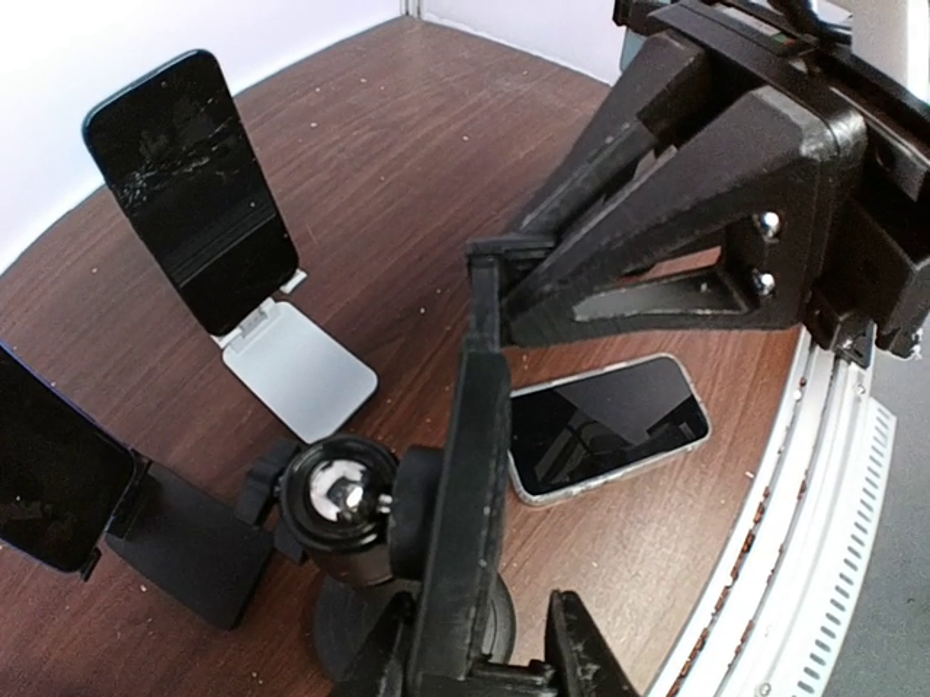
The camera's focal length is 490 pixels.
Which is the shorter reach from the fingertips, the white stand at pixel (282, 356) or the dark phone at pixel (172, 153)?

the dark phone

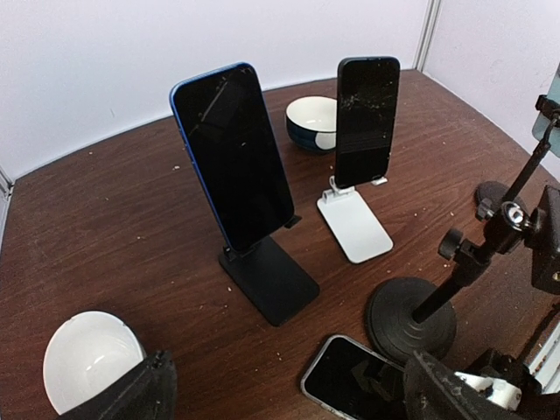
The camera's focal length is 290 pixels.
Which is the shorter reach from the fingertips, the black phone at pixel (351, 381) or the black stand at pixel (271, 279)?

the black phone

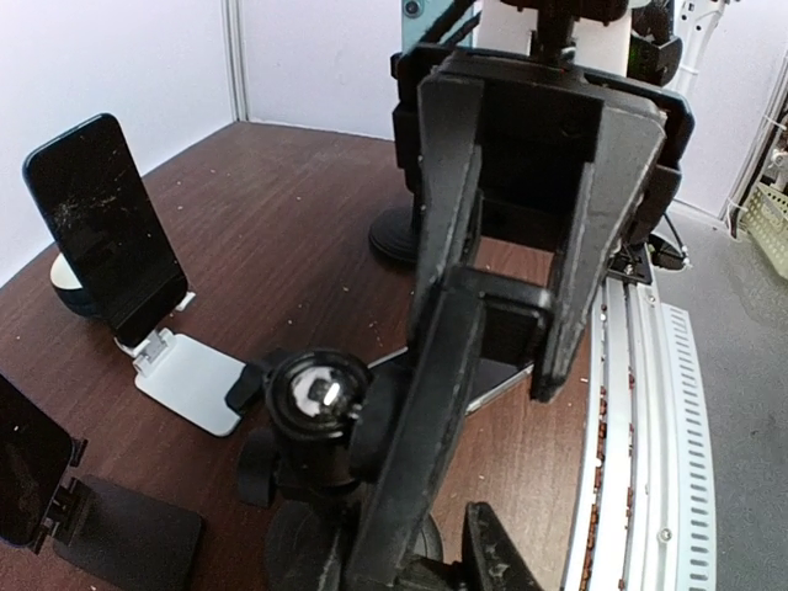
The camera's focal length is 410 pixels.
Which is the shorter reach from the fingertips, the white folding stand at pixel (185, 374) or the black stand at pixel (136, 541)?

the black stand

